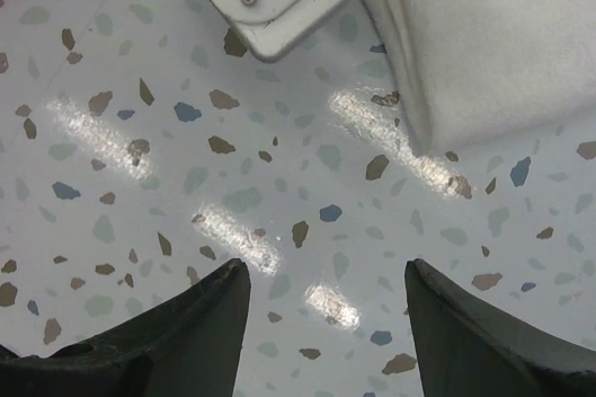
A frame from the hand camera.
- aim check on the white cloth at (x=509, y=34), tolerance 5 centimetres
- no
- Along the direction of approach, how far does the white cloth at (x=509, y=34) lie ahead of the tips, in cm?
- 17.5 centimetres
